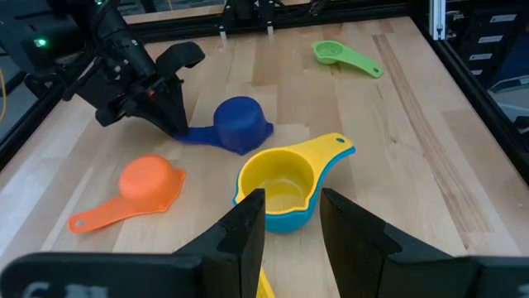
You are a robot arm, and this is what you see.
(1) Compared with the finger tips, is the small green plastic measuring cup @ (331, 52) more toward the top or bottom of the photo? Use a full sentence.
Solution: The small green plastic measuring cup @ (331, 52) is nearer the top of the photo than the finger tips.
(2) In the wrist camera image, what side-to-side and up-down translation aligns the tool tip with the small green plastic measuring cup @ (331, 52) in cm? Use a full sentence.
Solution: In the plane at right angles to the fingers, the tool must move to align with the small green plastic measuring cup @ (331, 52) by 10.5 cm right and 6.0 cm up.
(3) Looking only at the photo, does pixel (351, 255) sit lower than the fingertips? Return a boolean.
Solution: True.
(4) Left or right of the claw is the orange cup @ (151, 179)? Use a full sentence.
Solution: Aligning the TCP with the orange cup @ (151, 179) requires a shift to the left.
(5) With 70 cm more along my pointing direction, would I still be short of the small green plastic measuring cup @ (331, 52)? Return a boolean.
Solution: False
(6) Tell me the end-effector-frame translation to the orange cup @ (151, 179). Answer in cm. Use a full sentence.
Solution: The gripper should go 14.8 cm left, 8.3 cm down and 19.1 cm forward.
